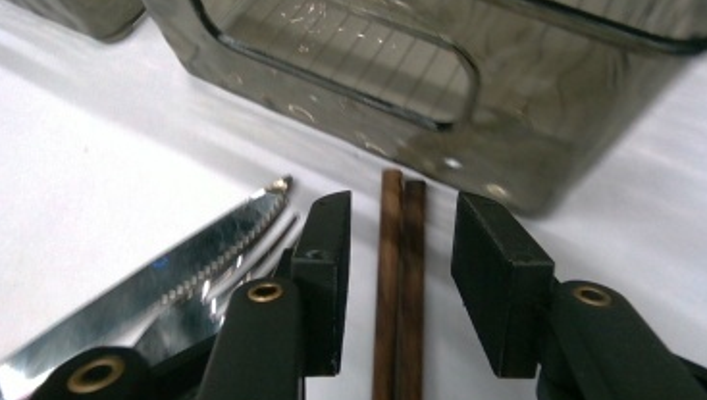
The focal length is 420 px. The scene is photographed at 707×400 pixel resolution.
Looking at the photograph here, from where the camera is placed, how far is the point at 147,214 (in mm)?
145

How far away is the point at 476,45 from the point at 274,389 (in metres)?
0.070

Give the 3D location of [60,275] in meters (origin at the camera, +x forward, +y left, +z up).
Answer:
(0.139, 0.096, -0.025)

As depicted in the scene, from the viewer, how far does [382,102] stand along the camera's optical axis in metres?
0.116

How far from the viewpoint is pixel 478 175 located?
0.123m

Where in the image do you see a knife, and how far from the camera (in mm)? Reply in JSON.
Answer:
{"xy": [147, 281], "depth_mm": 133}

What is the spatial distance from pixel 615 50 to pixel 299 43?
0.413ft

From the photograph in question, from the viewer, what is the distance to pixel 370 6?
88mm

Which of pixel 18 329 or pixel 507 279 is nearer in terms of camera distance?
pixel 507 279

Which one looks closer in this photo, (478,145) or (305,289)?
(305,289)

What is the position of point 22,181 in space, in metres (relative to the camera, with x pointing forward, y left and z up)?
(0.157, 0.123, 0.007)

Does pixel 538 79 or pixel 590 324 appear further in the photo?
pixel 538 79

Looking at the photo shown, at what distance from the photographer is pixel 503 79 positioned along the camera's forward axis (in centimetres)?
8.5

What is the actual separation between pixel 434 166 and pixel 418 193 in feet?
0.040

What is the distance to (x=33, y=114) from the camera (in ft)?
0.557

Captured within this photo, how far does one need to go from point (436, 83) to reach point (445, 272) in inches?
2.77

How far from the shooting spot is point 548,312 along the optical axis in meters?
0.068

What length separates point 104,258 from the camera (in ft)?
0.459
